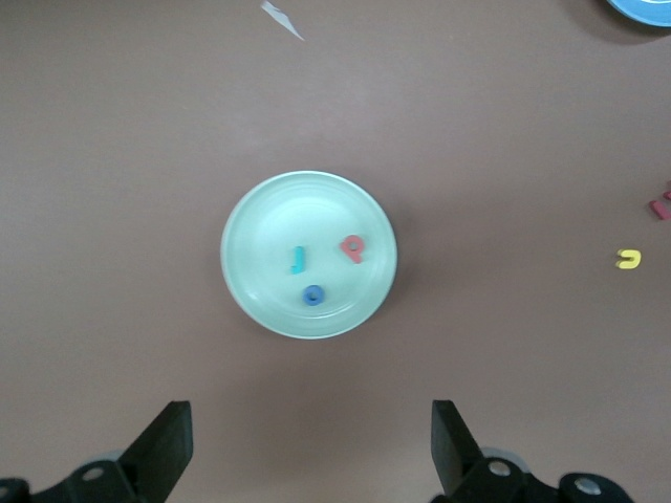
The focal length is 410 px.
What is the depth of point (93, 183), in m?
0.47
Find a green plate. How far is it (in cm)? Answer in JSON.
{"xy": [308, 243], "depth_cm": 47.8}
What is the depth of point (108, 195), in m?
0.47
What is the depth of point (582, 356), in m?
0.52
